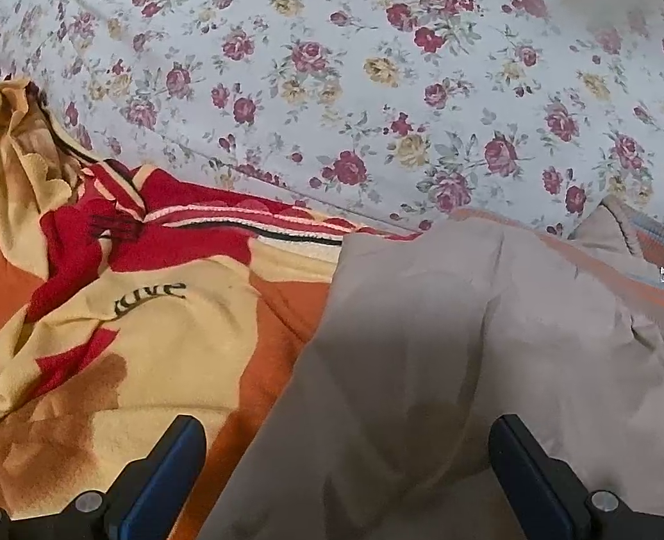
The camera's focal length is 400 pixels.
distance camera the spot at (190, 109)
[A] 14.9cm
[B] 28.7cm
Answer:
B
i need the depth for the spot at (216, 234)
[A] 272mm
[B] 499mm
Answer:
A
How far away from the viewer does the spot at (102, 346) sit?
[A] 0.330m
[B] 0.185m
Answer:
B
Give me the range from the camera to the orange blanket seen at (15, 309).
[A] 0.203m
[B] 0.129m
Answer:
A
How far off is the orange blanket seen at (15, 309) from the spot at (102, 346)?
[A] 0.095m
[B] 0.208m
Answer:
A
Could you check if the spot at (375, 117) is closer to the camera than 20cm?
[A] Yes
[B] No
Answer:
B
